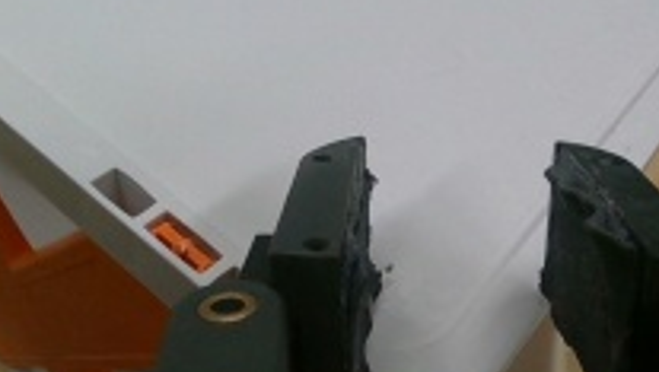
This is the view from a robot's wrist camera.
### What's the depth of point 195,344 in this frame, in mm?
65 mm

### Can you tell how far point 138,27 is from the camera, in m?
0.142 m

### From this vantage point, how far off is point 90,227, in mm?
114 mm

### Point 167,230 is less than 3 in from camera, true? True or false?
false

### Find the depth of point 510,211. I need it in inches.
4.6 in

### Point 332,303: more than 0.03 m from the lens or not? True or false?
true

